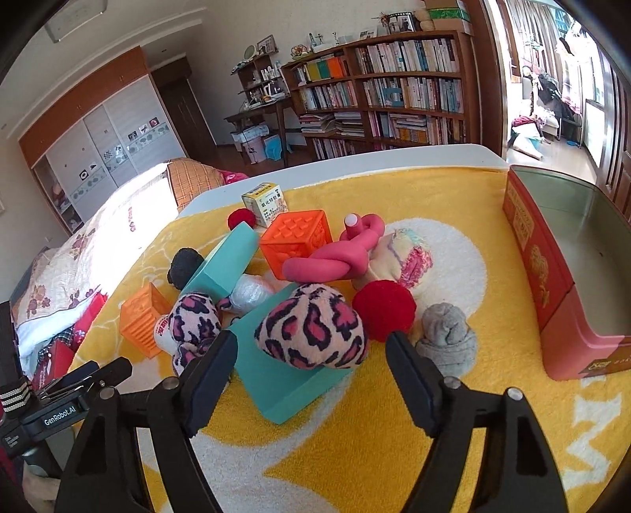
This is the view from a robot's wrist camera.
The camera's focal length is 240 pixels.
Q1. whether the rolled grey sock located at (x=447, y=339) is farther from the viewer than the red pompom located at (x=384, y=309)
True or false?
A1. false

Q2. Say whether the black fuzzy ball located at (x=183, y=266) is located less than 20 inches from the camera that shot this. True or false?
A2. true

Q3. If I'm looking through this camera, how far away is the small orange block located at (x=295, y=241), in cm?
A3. 21.6 centimetres

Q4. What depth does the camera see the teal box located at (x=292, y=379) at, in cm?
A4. 14.3 centimetres

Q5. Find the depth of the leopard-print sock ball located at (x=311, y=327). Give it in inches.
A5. 4.9 inches

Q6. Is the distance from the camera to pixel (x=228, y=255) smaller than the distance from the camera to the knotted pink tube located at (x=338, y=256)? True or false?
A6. false

